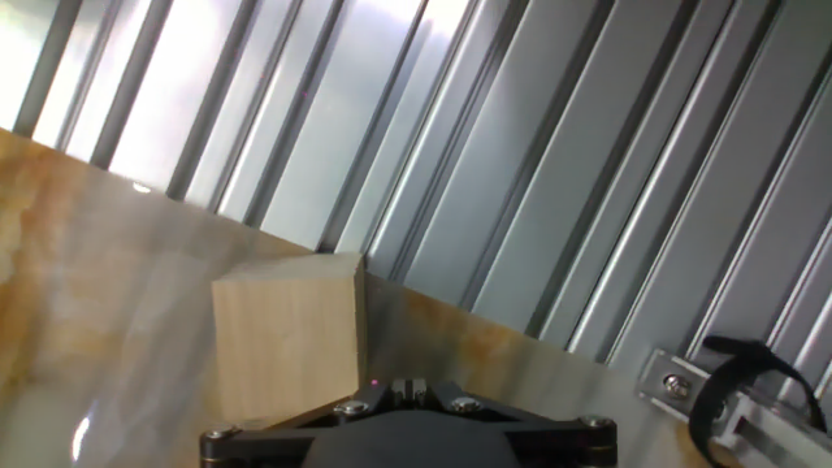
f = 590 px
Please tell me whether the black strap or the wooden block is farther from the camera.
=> the black strap
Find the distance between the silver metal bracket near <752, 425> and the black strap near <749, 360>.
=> 3.2 cm
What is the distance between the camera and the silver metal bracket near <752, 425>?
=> 28.2 cm
